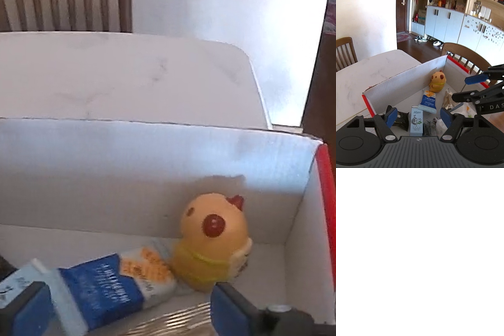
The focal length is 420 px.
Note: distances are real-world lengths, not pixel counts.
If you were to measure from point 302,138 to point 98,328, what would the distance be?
0.172m

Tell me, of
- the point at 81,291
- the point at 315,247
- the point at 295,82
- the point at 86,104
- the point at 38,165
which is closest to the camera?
the point at 315,247

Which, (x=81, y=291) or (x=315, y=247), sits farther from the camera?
(x=81, y=291)

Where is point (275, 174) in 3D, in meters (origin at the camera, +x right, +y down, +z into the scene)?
(0.068, 0.004, 0.258)

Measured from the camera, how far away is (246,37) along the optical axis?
1206 mm

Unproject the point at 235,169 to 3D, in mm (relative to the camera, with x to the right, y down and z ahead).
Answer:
(42, 1, 260)

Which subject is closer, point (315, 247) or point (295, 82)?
point (315, 247)

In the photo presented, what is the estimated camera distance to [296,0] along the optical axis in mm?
1103

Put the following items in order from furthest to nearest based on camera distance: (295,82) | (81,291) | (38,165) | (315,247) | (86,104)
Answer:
1. (295,82)
2. (86,104)
3. (38,165)
4. (81,291)
5. (315,247)

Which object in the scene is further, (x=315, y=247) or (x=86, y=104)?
(x=86, y=104)

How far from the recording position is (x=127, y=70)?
481 millimetres

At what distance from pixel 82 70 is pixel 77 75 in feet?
0.037

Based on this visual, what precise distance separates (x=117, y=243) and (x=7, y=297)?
9.7 cm

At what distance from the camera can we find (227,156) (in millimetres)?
252

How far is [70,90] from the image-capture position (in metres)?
0.456

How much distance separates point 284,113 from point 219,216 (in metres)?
1.225

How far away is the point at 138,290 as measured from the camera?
0.258m

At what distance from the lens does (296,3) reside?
1.108m

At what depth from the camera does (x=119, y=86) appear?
1.510 ft

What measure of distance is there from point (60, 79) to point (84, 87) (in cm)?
3.6

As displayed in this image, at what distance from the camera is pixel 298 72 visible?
1.273 m

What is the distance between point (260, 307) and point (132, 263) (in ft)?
0.311

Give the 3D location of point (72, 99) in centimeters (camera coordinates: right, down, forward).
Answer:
(-10.4, -7.6, 44.3)
